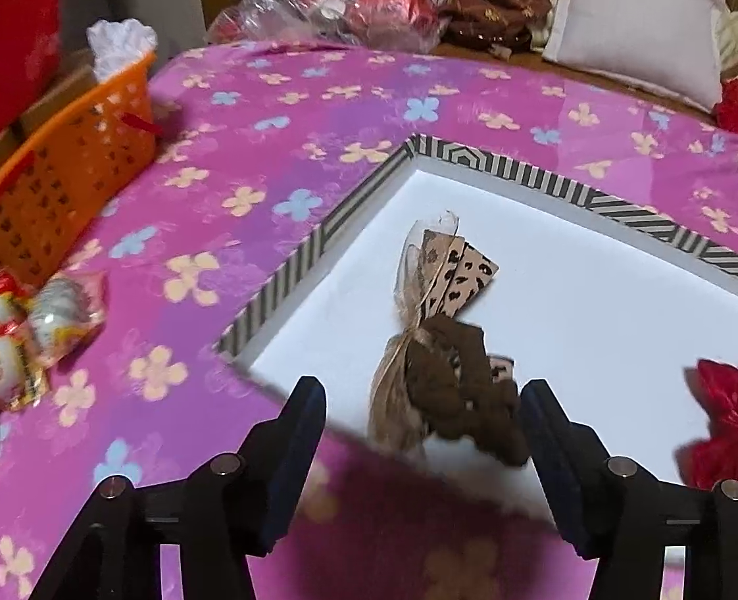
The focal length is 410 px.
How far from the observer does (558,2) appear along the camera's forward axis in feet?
1.990

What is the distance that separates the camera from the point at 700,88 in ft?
1.714

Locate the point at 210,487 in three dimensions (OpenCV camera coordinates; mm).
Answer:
(-34, 38, 73)

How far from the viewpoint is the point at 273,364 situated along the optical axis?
0.747 feet

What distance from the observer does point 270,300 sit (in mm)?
223

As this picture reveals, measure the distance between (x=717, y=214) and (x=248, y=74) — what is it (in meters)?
0.620

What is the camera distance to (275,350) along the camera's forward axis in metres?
0.233

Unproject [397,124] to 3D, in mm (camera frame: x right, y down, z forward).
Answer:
(26, -182, 395)

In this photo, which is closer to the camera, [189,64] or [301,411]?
[301,411]

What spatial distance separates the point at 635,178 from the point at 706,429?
24.6 centimetres

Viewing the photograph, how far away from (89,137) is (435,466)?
0.397m

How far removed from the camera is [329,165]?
35.4 centimetres

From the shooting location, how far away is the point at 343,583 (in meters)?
0.155

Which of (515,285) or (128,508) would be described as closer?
(128,508)

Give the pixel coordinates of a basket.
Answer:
(41,189)

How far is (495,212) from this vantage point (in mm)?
293

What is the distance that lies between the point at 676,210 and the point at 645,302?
0.148m

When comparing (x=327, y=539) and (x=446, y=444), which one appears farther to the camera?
(x=446, y=444)
